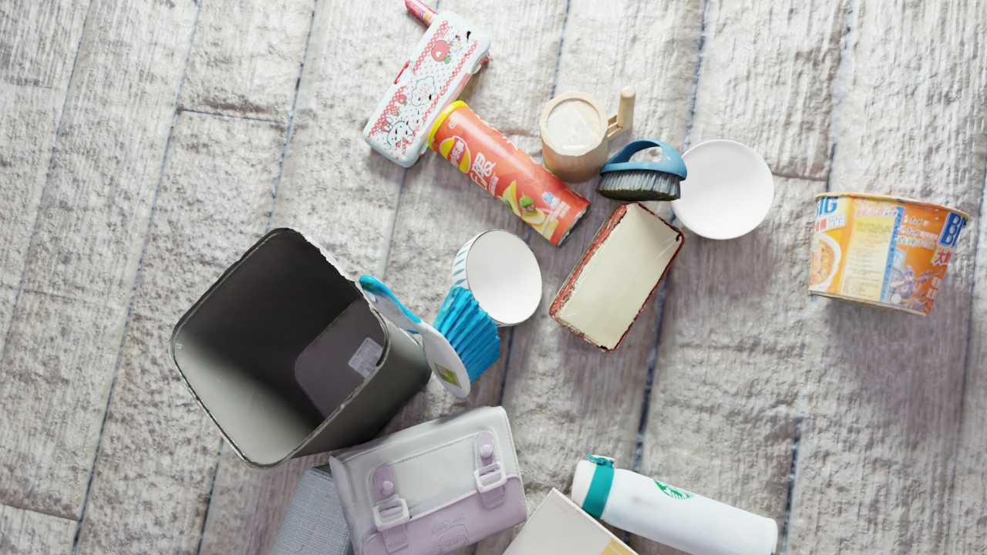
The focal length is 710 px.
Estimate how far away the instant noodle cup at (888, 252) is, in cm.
77.7
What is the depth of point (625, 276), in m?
0.790
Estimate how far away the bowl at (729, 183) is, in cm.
84.3
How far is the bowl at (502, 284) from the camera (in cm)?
85.4
